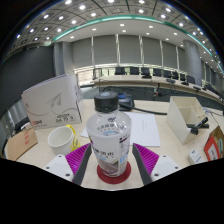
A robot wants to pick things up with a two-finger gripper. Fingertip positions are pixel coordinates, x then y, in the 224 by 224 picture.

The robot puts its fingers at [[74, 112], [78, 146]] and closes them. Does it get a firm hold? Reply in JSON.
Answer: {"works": false, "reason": "misses"}

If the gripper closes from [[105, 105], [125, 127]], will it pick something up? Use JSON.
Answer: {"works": true}

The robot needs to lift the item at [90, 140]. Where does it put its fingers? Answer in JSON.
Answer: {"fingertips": [[84, 131], [132, 107]]}

